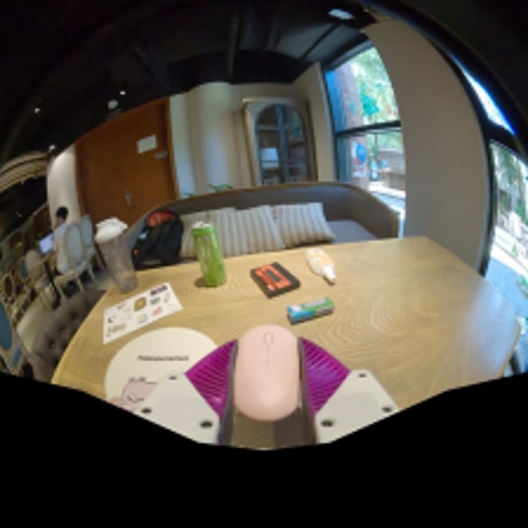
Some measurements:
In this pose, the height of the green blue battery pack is 2 cm.
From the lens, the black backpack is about 123 cm away.
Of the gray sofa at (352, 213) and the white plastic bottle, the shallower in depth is the white plastic bottle.
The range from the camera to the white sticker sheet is 45 cm.
